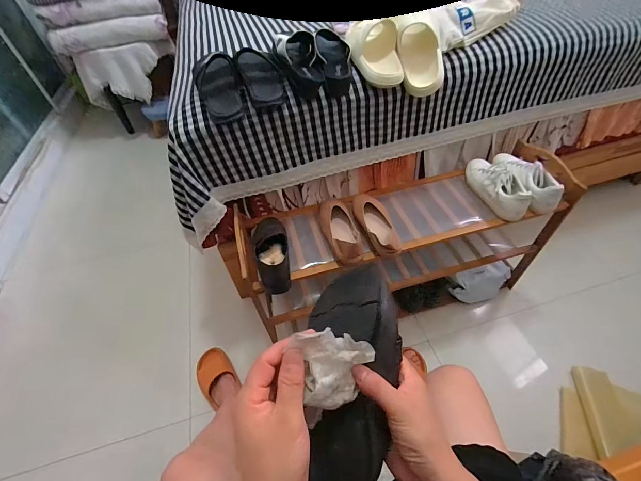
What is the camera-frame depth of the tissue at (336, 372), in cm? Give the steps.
Edges: (311, 329), (311, 428)
Physical size across the line of sight: about 9.1 cm
Size in pixels = 428 - 329 = 99 px
Focal length: about 310 px
Distance = focal length * physical size / size in pixels = 310 * 9.1 / 99 = 28.5 cm
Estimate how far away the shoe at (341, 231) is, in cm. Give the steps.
Edges: (325, 200), (355, 263)
Physical size across the line of sight: about 18.0 cm
Size in pixels = sqrt((355 - 325)^2 + (263 - 200)^2) = 70 px
Distance = focal length * physical size / size in pixels = 310 * 18.0 / 70 = 79.7 cm
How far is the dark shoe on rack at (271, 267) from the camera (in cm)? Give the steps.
Edges: (265, 218), (279, 294)
Physical size across the line of sight: about 19.0 cm
Size in pixels = sqrt((279 - 265)^2 + (294 - 218)^2) = 77 px
Distance = focal length * physical size / size in pixels = 310 * 19.0 / 77 = 76.5 cm
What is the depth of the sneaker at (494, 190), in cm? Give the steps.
Edges: (471, 160), (524, 215)
Physical size across the line of sight: about 21.0 cm
Size in pixels = sqrt((524 - 471)^2 + (215 - 160)^2) = 76 px
Distance = focal length * physical size / size in pixels = 310 * 21.0 / 76 = 85.7 cm
